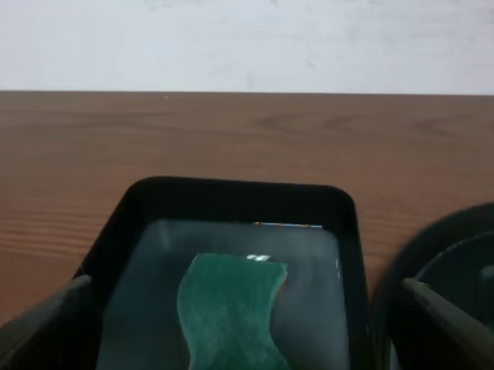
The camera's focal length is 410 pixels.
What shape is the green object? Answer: It is a block with sides that curve inward at the middle.
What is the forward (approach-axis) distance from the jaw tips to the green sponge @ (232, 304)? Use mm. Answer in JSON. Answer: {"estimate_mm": 116}
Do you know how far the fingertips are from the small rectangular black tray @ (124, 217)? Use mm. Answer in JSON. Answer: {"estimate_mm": 254}
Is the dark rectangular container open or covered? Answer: Open
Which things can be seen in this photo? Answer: A green object, a black tray, a round dark container, a brown wooden surface, a pale wall and dark gripper fingers
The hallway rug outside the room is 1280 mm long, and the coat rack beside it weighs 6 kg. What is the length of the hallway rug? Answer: The hallway rug is 1280 mm long.
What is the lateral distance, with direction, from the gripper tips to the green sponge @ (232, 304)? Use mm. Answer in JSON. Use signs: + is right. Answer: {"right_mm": -8}
